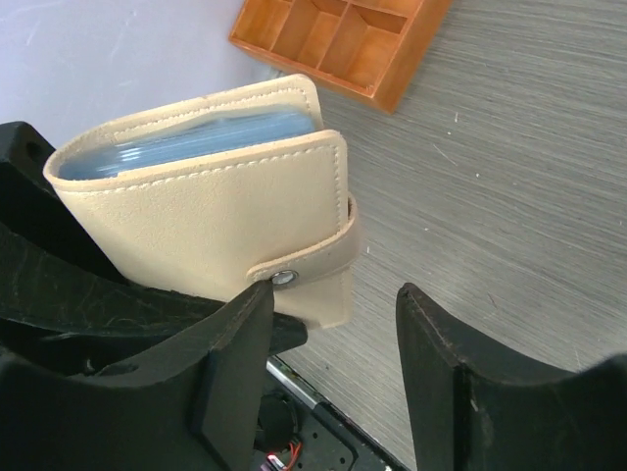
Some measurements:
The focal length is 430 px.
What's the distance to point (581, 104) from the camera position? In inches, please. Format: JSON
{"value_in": 14.2}
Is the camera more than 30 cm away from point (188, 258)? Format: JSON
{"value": false}
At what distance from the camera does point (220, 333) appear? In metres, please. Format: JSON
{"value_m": 0.098}
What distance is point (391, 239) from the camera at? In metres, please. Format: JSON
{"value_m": 0.450}
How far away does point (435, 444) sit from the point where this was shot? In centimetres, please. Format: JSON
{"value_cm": 8.7}
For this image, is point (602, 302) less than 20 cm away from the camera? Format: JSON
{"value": false}
